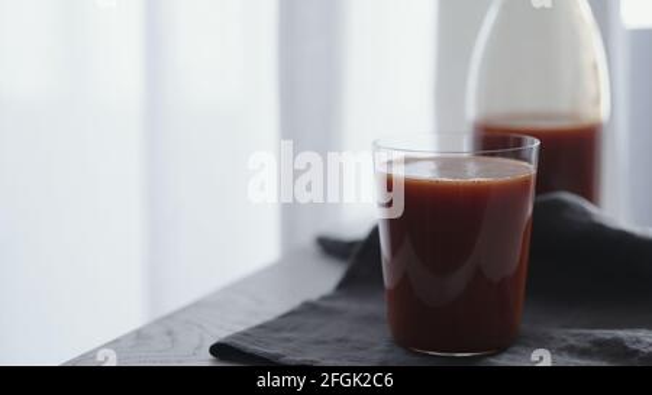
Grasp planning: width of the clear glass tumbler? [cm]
7.1
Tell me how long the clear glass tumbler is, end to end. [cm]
10.8
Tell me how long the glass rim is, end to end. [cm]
8.7
